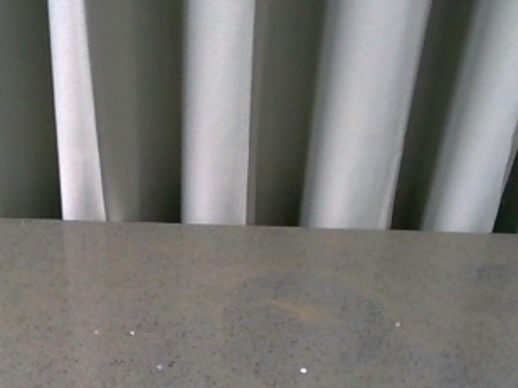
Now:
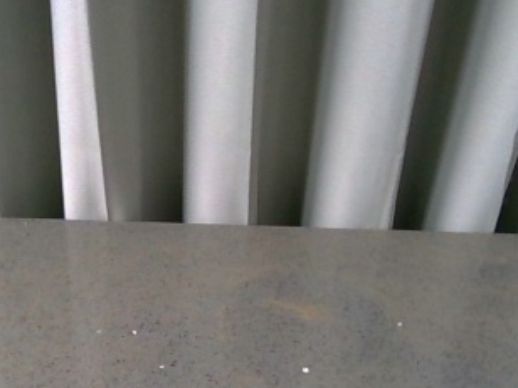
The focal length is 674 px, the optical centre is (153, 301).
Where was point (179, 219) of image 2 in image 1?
[177, 219]
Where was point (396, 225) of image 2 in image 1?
[394, 226]
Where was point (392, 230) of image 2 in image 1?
[390, 231]
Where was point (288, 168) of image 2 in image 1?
[286, 168]
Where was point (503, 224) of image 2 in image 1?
[501, 224]
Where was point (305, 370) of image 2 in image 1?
[303, 370]
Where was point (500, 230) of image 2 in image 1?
[498, 230]
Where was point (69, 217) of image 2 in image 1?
[67, 218]
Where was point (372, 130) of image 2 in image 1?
[370, 130]
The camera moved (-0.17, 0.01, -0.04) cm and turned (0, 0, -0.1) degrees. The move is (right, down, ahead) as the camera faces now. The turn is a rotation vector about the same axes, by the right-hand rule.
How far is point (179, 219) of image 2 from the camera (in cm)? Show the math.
Same point in image 1: (177, 219)
Lens distortion: small
With the camera's turn undone = (177, 219) rotated by (0, 0, 0.1) degrees = (177, 219)
Parallax in x = 177 - 179 = -2 px, too small to triangulate
Estimated depth ≈ 76.0 cm
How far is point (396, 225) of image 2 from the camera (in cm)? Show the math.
Same point in image 1: (394, 226)
Lens distortion: small
With the camera's turn undone = (394, 226) rotated by (0, 0, 0.1) degrees = (394, 226)
Parallax in x = 394 - 396 = -2 px, too small to triangulate
Estimated depth ≈ 73.9 cm
